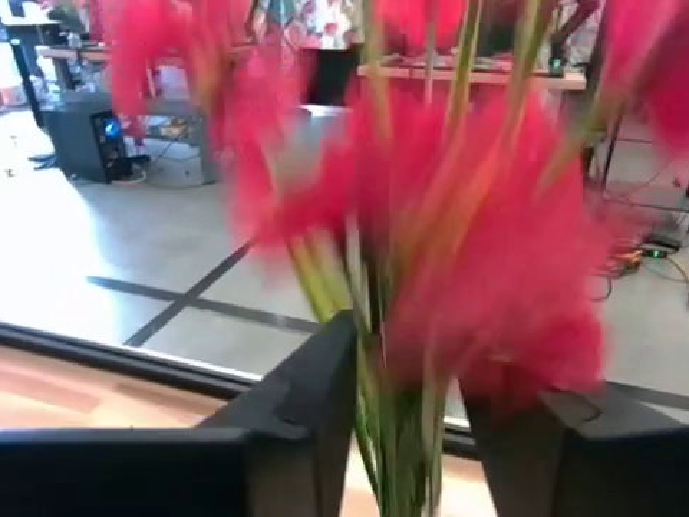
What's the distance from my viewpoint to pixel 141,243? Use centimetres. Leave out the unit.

268.3

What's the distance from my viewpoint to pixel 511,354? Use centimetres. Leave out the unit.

7.8

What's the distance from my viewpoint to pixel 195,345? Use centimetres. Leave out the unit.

193.1

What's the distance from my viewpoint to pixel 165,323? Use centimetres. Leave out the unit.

205.7

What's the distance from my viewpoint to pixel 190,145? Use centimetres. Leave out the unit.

359.9

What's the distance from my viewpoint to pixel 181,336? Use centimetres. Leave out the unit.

198.9

